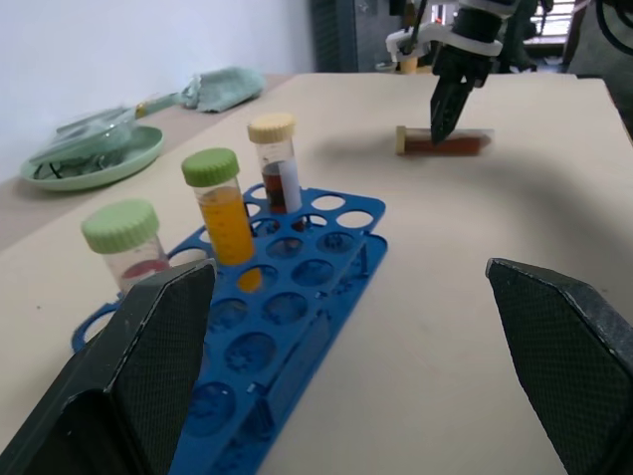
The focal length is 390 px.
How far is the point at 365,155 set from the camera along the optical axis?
1.622 ft

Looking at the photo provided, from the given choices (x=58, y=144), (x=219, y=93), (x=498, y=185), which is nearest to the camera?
(x=498, y=185)

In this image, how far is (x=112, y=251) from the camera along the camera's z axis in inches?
7.22

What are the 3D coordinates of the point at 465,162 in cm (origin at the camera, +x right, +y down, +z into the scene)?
(17.2, -8.6, 45.2)

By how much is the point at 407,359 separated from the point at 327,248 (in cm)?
9.1

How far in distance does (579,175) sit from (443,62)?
18.4cm

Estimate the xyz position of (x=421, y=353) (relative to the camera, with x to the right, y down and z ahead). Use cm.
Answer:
(6.5, 7.2, 24.3)

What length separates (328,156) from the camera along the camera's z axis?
503 mm

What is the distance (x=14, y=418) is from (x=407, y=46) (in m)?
0.47

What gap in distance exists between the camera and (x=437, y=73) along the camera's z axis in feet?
1.40

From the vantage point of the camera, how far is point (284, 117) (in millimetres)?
291

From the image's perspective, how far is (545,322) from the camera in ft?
0.24

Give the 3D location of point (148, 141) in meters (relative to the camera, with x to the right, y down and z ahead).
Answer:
(-0.253, -0.144, 0.588)

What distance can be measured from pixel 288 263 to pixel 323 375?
75 millimetres

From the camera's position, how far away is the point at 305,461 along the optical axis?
0.642 ft

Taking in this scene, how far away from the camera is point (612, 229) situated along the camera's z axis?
32.2cm

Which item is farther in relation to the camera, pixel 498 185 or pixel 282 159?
pixel 498 185

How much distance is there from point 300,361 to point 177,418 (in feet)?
0.49

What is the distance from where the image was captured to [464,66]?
40.9 centimetres

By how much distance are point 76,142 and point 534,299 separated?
1.898 feet

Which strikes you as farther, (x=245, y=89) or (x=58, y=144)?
(x=245, y=89)

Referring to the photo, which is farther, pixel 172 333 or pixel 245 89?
pixel 245 89

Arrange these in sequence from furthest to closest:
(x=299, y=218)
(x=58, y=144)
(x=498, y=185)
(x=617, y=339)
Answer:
(x=58, y=144) > (x=498, y=185) > (x=299, y=218) > (x=617, y=339)
